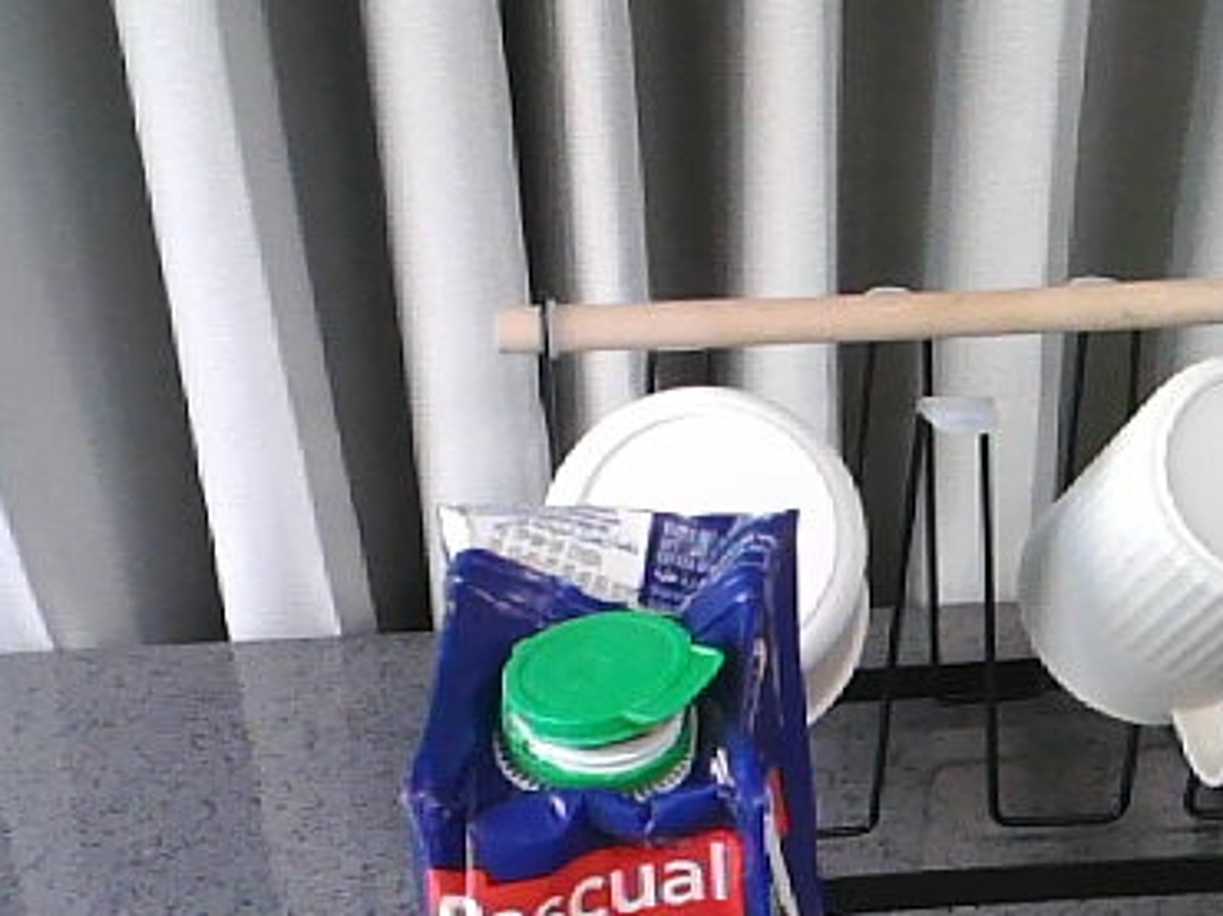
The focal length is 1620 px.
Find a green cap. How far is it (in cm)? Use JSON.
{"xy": [606, 679], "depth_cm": 24.5}
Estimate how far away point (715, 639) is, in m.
0.26
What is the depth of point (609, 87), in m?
0.55
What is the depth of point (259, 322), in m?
0.59
